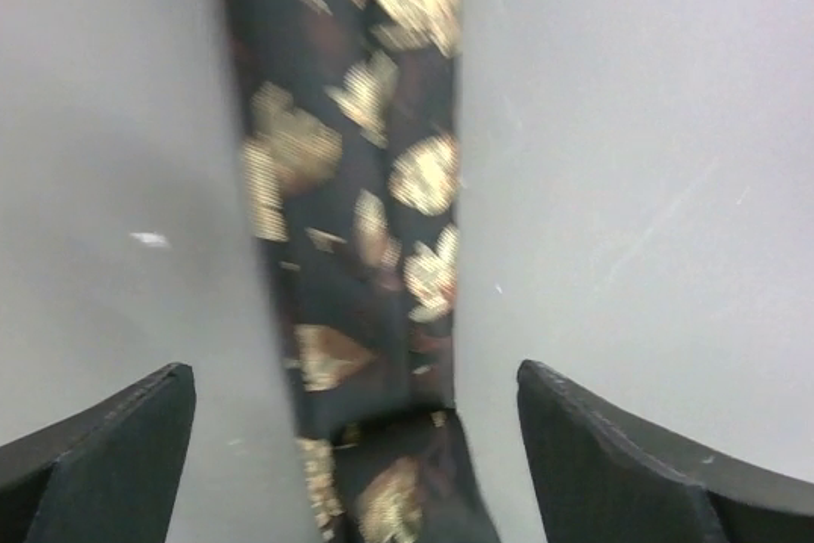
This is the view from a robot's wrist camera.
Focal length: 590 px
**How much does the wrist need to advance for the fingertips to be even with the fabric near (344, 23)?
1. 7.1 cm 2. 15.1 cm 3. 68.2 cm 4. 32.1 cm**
1. 7.1 cm

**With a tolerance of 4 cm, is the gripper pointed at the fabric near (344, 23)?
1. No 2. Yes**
1. No

